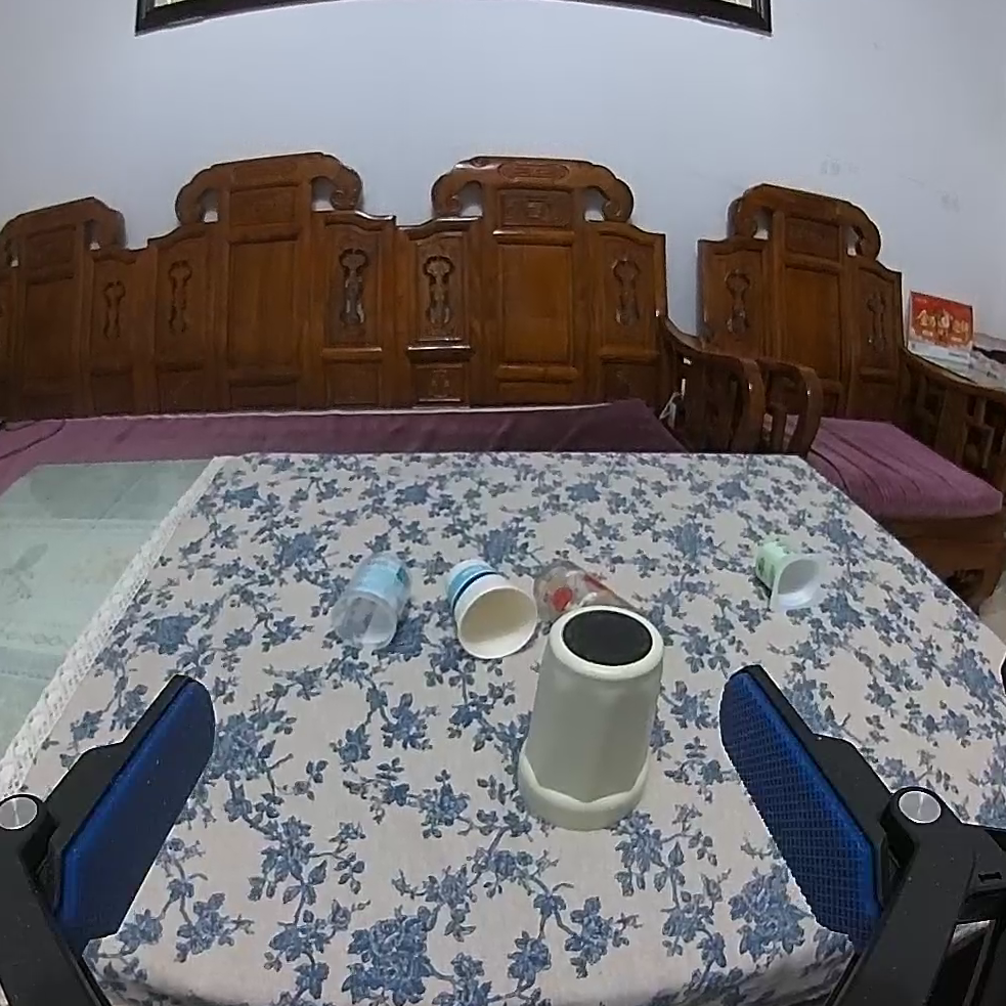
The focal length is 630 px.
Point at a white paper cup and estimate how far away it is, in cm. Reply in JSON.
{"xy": [496, 618], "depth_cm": 54.1}
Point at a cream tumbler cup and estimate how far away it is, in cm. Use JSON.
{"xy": [581, 771], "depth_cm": 35.8}
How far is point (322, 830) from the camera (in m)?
0.373
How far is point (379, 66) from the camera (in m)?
1.369
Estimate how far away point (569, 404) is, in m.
1.600
